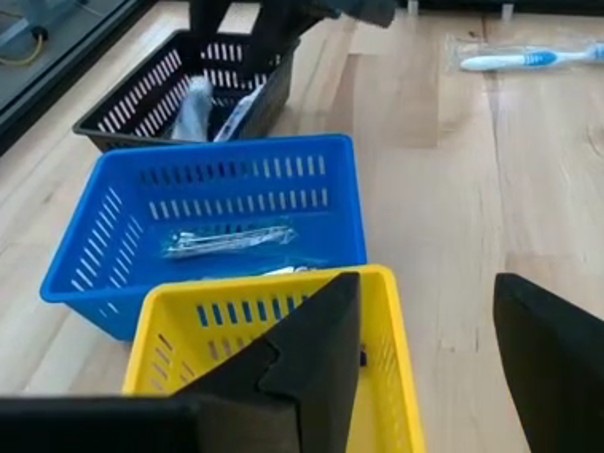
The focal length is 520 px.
Question: how far away is the surface at (x=249, y=434) from the surface at (x=531, y=366)
Give it in m. A rough figure will do.
Answer: Roughly 0.05 m.

Question: what is distance of the surface at (x=246, y=354) to the camera
Give it in m. A rough figure will do.
Answer: 0.07 m.

Question: what depth is the surface at (x=392, y=321) at
Give it in m. A rough figure will do.
Answer: Looks like 0.22 m.

Question: What's the distance from my viewpoint to the surface at (x=477, y=311)? Give it in m. A rough figure will do.
Answer: Somewhere near 0.29 m.

Question: Depth ordering question: the surface at (x=531, y=366) in front of the surface at (x=268, y=270) relative to the camera? Answer yes or no.
Answer: Yes.

